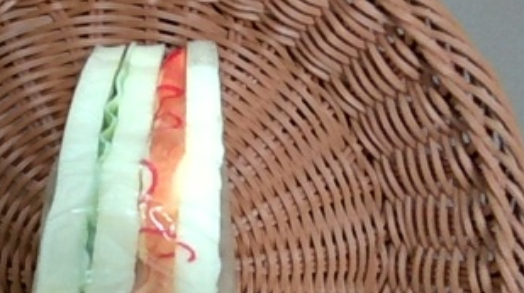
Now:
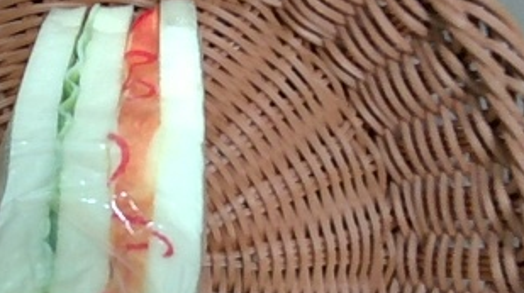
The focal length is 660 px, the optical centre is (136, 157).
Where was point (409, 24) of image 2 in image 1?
[404, 69]
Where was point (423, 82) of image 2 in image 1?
[414, 117]
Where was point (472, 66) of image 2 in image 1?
[456, 107]
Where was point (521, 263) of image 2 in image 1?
[493, 274]
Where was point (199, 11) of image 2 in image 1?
[222, 49]
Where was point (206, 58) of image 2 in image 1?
[227, 90]
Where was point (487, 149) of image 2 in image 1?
[467, 177]
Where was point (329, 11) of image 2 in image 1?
[336, 52]
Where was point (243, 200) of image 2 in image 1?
[257, 213]
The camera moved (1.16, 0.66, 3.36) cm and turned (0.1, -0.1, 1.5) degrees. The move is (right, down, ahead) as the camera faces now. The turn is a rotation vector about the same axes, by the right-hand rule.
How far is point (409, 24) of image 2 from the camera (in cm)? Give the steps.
Same point in image 1: (404, 69)
Lens distortion: small
Corrected for the turn = (404, 69) rotated by (-0.1, 0.1, -1.5) degrees = (403, 63)
Disparity in y = 63 - 24 = 39 px
Pixels from centre = 63 - 157 = -94 px
Depth = (focal length · move down - pixels from centre · move ahead) / disparity = (660 · 0.66 - (-94) · 3.36) / 39 = (435.6 - (-315.84)) / 39 = 751.44 / 39 = 19.3 cm
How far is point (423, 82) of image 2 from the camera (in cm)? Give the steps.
Same point in image 1: (414, 117)
Lens distortion: small
Corrected for the turn = (414, 117) rotated by (-0.1, 0.1, -1.5) degrees = (414, 111)
Disparity in y = 111 - 82 = 29 px
Pixels from centre = 111 - 157 = -46 px
Depth = (focal length · move down - pixels from centre · move ahead) / disparity = (660 · 0.66 - (-46) · 3.36) / 29 = (435.6 - (-154.56)) / 29 = 590.16 / 29 = 20.4 cm
